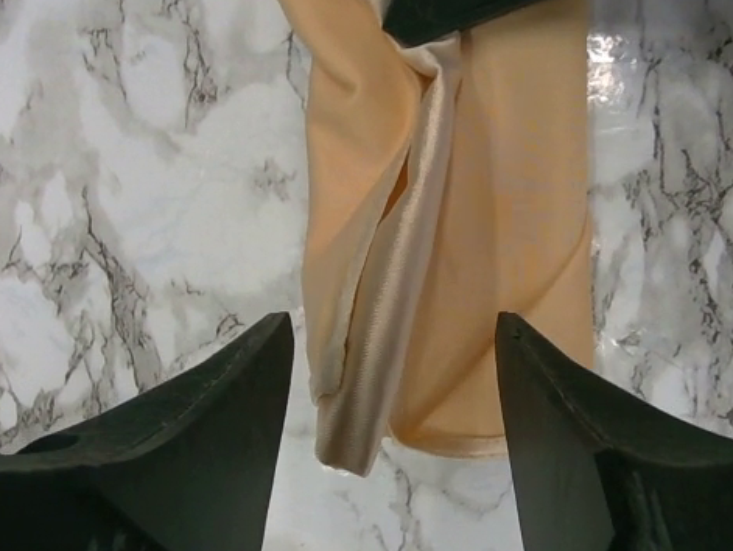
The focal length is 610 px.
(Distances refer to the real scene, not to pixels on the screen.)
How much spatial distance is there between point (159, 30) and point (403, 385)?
159 mm

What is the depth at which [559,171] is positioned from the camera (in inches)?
7.66

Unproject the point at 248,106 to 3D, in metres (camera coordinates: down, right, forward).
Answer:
(-0.063, -0.043, 0.227)

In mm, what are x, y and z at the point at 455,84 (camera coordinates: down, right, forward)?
(-60, 28, 188)

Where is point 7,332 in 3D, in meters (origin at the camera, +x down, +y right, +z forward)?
(0.024, -0.155, 0.276)

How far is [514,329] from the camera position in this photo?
0.428ft

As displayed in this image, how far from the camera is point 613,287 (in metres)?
0.205

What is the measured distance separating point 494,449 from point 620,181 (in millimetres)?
99

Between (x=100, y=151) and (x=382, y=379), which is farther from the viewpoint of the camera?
(x=100, y=151)

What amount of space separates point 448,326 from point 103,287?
14.6cm

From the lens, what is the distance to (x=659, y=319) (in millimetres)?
204

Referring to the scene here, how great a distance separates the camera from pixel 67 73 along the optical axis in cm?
24.4

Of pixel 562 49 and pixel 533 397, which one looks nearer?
pixel 533 397

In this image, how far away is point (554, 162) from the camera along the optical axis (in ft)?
0.637

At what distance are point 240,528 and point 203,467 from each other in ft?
0.083

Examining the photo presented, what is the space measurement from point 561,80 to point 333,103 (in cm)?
7.4

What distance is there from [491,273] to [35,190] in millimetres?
189

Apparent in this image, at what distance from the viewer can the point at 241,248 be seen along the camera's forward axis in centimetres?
23.9

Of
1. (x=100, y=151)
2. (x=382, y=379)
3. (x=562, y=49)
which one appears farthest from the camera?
(x=100, y=151)

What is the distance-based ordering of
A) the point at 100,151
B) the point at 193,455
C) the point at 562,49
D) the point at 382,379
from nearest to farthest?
the point at 193,455 → the point at 382,379 → the point at 562,49 → the point at 100,151

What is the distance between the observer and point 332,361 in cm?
16.3

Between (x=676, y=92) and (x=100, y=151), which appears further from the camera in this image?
(x=100, y=151)

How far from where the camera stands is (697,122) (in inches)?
7.40
